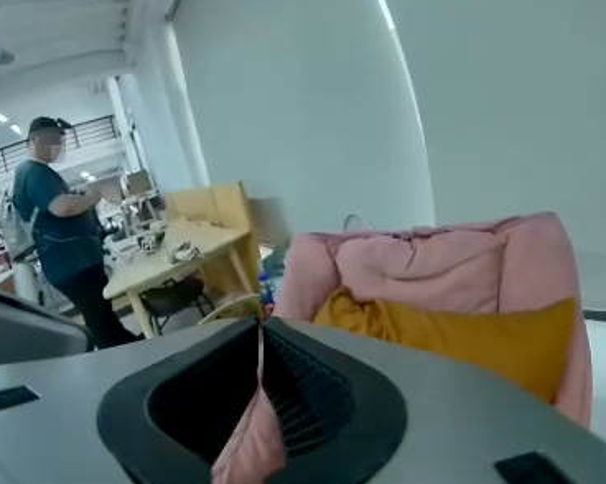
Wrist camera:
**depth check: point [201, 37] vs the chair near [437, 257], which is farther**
point [201, 37]

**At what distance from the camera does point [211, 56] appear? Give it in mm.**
around 1221mm

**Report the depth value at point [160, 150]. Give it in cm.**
around 210.6cm

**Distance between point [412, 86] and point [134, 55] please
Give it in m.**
around 2.678m

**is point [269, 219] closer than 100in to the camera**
yes

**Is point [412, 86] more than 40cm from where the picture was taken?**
yes

